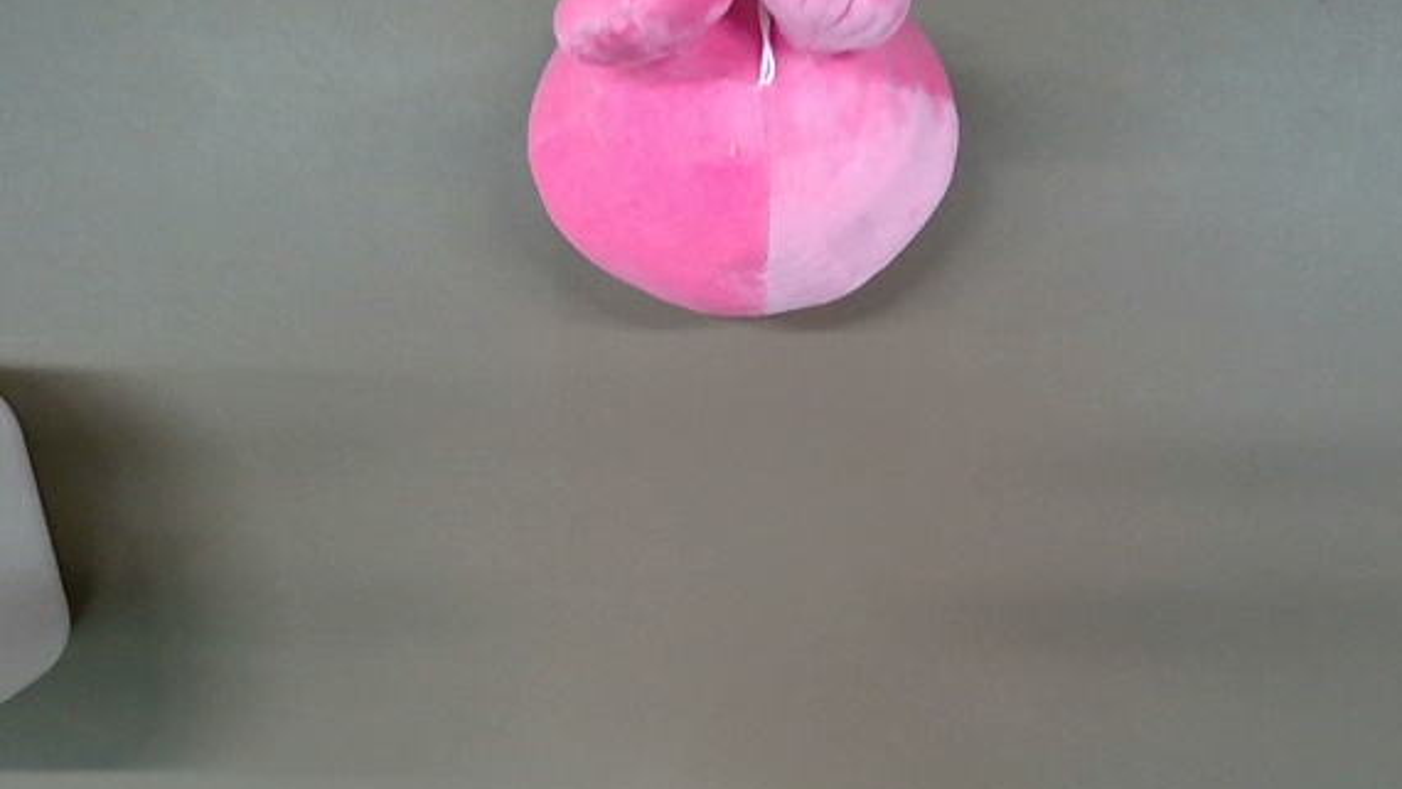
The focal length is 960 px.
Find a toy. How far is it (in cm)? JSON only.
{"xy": [739, 148], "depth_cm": 37.6}
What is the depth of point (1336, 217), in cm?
49.4
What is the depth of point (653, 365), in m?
0.525
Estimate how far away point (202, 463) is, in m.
0.548
